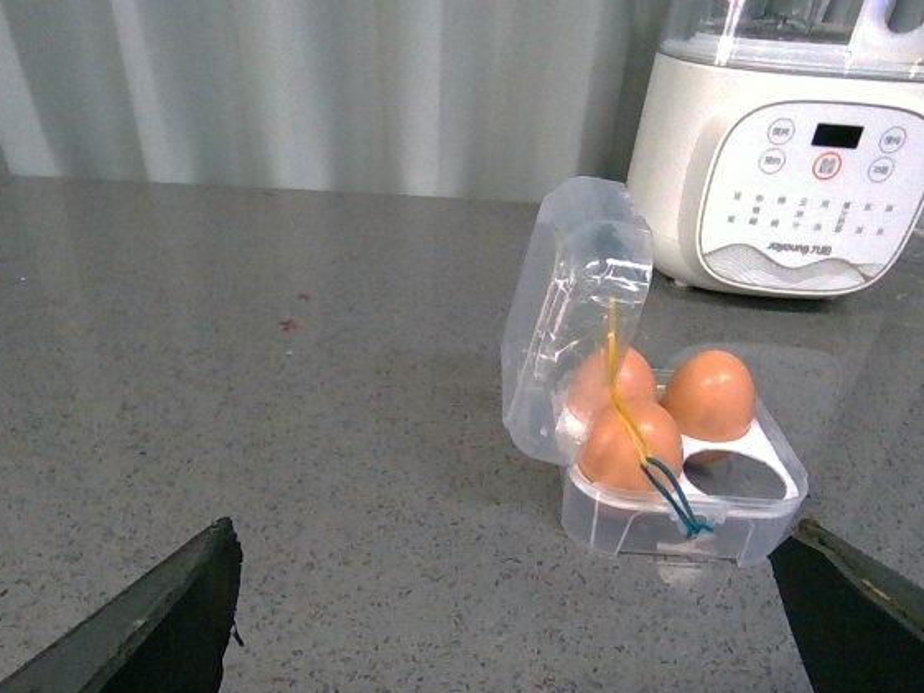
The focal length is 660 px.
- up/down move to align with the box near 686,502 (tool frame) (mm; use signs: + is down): 87
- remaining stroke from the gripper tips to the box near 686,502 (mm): 120
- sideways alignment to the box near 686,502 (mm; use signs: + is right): 81
